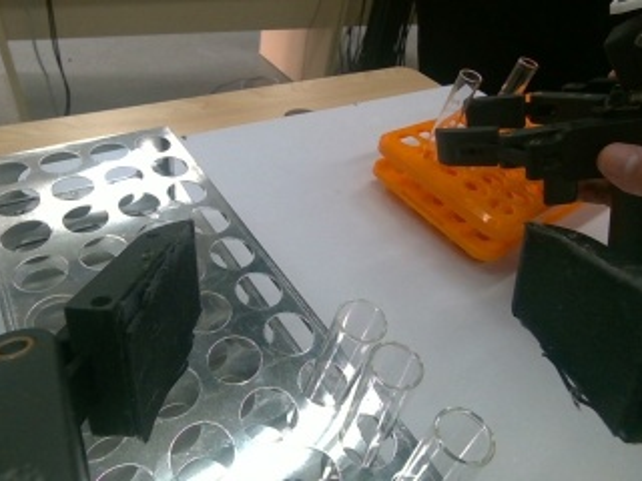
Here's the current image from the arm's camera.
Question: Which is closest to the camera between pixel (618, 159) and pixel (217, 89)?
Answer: pixel (618, 159)

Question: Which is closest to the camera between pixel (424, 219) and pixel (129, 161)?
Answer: pixel (129, 161)

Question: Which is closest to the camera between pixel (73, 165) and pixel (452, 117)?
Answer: pixel (73, 165)

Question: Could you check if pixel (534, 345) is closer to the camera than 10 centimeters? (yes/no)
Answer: no

